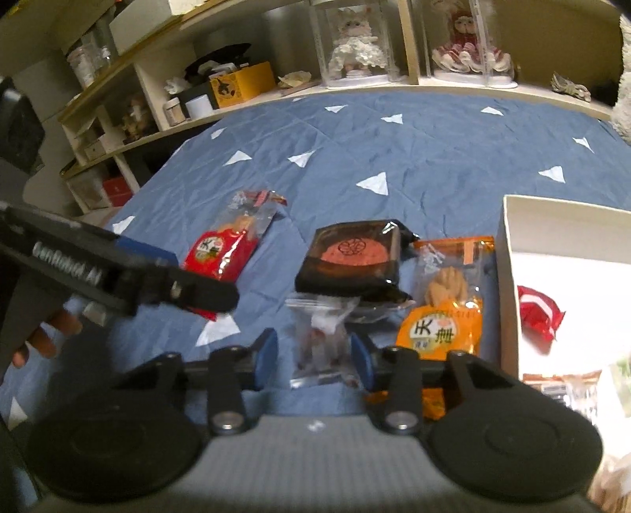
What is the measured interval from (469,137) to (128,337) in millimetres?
427

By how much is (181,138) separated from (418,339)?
0.876 metres

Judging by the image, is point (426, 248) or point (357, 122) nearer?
point (426, 248)

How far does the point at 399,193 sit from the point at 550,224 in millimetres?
143

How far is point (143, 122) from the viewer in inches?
30.49

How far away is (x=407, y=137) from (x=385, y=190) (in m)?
0.114

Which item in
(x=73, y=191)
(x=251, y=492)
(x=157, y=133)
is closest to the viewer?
(x=251, y=492)

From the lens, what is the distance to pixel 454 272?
0.175 metres

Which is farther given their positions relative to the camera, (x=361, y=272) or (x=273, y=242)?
(x=273, y=242)

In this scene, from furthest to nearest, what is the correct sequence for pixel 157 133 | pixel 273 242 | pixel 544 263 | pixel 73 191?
1. pixel 73 191
2. pixel 157 133
3. pixel 273 242
4. pixel 544 263

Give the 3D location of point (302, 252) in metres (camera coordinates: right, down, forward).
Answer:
(-0.011, -0.012, 0.241)

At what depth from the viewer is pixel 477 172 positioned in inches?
10.24

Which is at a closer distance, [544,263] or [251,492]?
[251,492]

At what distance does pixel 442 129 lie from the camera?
1.069 ft

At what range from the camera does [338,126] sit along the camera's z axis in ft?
1.239

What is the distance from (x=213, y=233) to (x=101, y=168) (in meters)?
1.262

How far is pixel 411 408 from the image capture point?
0.060m

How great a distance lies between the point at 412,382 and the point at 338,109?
45.0 cm

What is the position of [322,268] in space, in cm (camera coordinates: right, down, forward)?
(0.5, 0.1, 19.4)

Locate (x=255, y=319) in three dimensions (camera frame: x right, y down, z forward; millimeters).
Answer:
(-43, 37, 205)

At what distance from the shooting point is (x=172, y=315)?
223 millimetres

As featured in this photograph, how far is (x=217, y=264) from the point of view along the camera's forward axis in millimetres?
226

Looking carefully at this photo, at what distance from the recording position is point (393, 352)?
0.093m
